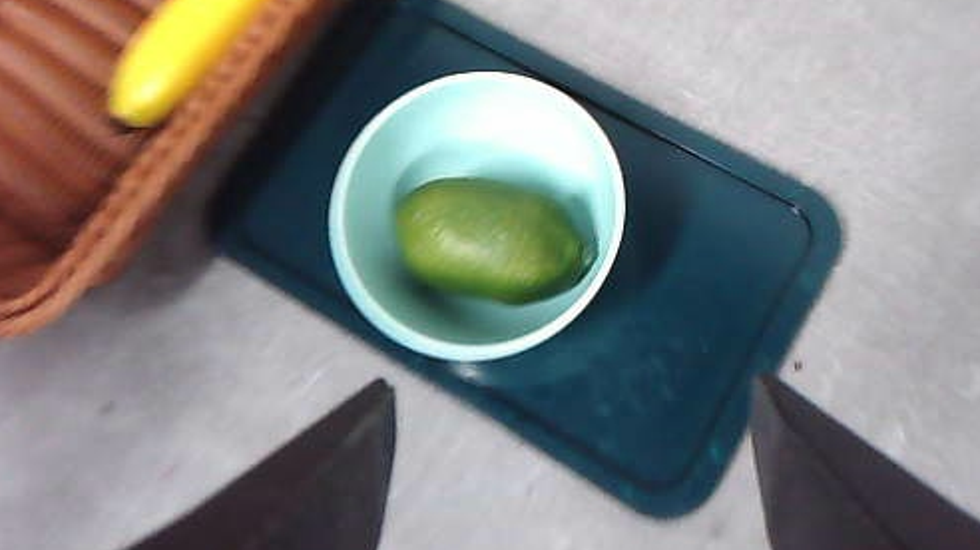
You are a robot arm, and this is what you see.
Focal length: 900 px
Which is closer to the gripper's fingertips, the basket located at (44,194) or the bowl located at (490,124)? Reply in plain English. Nearer: the bowl
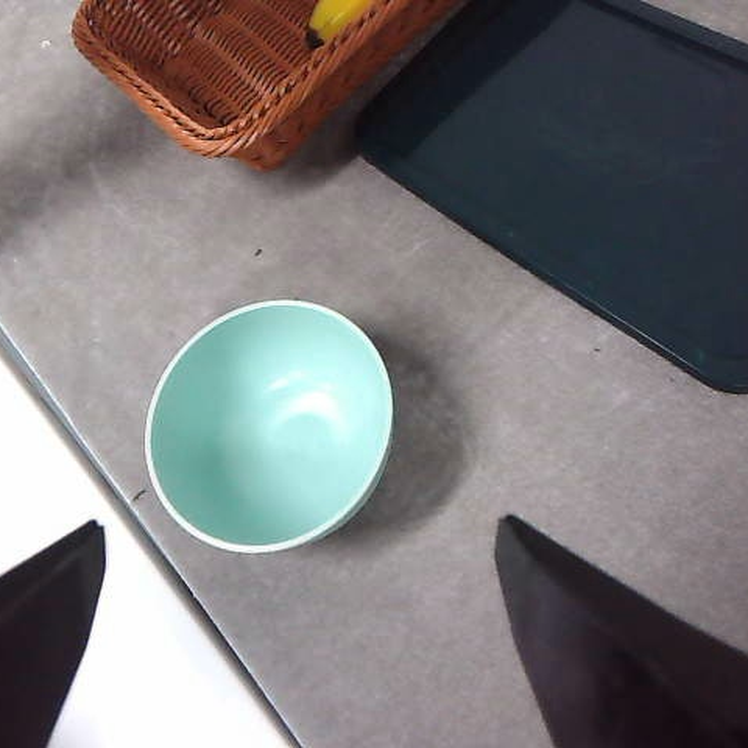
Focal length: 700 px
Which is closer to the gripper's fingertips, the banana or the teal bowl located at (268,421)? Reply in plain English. Nearer: the teal bowl
